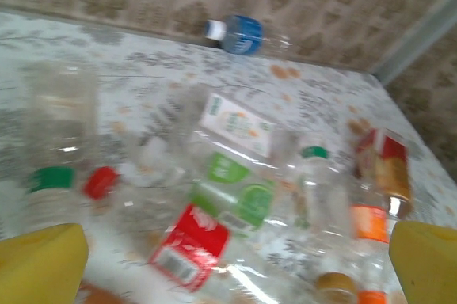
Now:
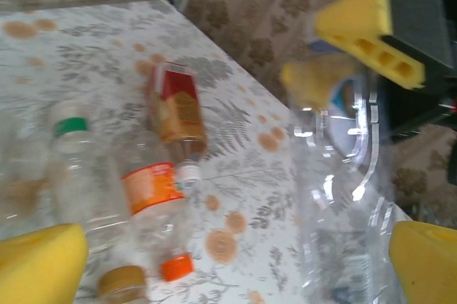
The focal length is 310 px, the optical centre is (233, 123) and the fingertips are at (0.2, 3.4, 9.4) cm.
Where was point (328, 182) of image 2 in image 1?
out of view
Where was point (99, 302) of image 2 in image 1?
[314, 294]
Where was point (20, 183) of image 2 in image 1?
[279, 178]
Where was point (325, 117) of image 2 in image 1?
out of view
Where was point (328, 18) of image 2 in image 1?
out of view
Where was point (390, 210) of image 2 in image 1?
out of view
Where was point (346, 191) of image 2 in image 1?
out of view
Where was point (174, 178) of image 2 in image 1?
[387, 225]
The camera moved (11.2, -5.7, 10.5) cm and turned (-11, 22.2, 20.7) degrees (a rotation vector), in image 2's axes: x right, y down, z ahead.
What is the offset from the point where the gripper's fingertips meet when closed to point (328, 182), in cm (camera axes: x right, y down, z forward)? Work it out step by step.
Match in image 1: out of view, so can't triangulate
Depth by eye ≈ 18.5 cm
Right of the camera = (x - centre x) * depth / focal length = (328 - 233) * 18.5 / 310 = 5.7 cm
Down from the camera = (y - centre y) * depth / focal length = (182 - 123) * 18.5 / 310 = 3.5 cm
From the fingertips = (right, down, depth) - fingertips = (5.7, 3.5, 18.5) - (0.2, 3.4, 9.4) = (5.5, 0.1, 9.1) cm
If I closed now, would that point be between the fingertips? no
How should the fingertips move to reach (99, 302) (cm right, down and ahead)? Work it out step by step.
Match in image 1: (314, 294)
Lens distortion: small
Corrected for the turn = (314, 294) rotated by (11, -22.2, -20.7) degrees = (231, 203)
Shift in x = 231 - 99 = 132 px
Pixels from centre = 231 - 233 = -2 px
Depth = (focal length * move right - pixels from centre * move ahead) / shift = (310 * 11.2 - (-2) * 10.5) / 132 = (3472 - (-21)) / 132 = 3493 / 132 = 26.5 cm
Right of the camera ≈ -11.6 cm
Down from the camera ≈ 15.5 cm
From the fingertips = (right, down, depth) - fingertips = (-11.6, 15.5, 26.5) - (0.2, 3.4, 9.4) = (-11.8, 12.1, 17.1) cm
If I closed now, would that point be between the fingertips? no
